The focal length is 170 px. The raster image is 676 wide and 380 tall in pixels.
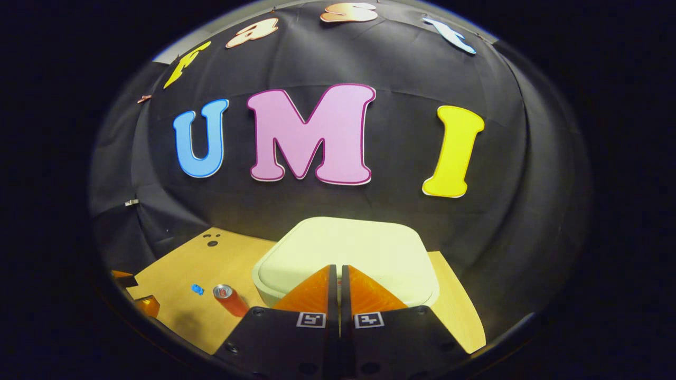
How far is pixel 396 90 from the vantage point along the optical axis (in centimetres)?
31.9

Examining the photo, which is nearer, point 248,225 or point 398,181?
point 398,181

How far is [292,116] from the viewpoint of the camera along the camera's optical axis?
376 millimetres

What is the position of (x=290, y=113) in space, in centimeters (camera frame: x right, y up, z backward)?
(-12.1, 23.6, -37.2)

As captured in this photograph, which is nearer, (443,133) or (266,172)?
(443,133)

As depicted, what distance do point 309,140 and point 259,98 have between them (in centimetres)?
20.7

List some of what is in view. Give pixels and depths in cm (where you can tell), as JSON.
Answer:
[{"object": "can", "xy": [230, 299], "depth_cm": 24.4}, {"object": "paper", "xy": [198, 288]}]

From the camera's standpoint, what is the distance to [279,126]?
1.282ft

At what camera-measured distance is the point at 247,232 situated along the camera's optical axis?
643mm

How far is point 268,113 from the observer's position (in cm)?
37.6

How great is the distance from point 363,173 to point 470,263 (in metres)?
0.698

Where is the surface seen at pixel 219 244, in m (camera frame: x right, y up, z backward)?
(-0.527, -0.248, -0.590)

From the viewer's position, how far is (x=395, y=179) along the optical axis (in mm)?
427

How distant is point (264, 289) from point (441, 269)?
1.890 feet

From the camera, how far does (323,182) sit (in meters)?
0.453

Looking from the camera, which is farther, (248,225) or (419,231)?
(248,225)

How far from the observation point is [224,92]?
1.124ft

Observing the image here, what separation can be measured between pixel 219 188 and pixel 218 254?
0.304 metres
